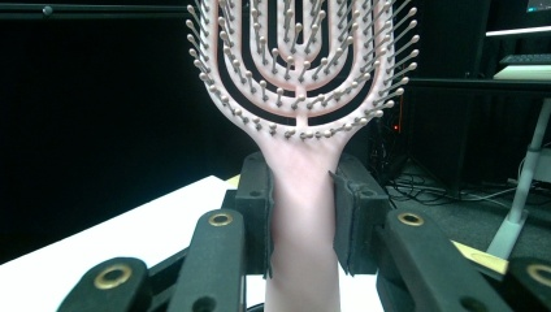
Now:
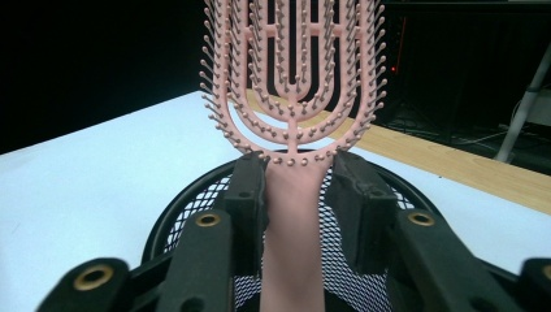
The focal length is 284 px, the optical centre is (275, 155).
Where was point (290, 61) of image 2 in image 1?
moved
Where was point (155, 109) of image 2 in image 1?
[172, 197]
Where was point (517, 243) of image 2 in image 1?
out of view
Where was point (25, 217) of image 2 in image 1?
out of view
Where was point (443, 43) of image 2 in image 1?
[441, 105]
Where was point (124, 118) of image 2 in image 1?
[144, 208]
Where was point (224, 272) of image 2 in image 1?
on the gripper
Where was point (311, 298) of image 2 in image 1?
out of view
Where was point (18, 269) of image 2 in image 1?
out of view
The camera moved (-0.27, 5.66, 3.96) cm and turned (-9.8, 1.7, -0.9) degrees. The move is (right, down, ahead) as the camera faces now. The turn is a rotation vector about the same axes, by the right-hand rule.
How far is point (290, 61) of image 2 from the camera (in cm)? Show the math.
Match in image 1: it moved, so can't triangulate
Estimated depth ~ 9.6 cm
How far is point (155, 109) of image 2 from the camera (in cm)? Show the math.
Match in image 1: (172, 197)
Lens distortion: small
With the camera's turn undone = (172, 197) rotated by (9.8, -1.7, 0.9) degrees = (163, 147)
Disparity in y = 147 - 109 = 38 px
Pixels from centre = 147 - 155 = -8 px
Depth = (focal length * move down - pixels from centre * move ahead) / disparity = (284 * 5.66 - (-8) * 3.96) / 38 = (1607.44 - (-31.68)) / 38 = 1639.12 / 38 = 43.1 cm
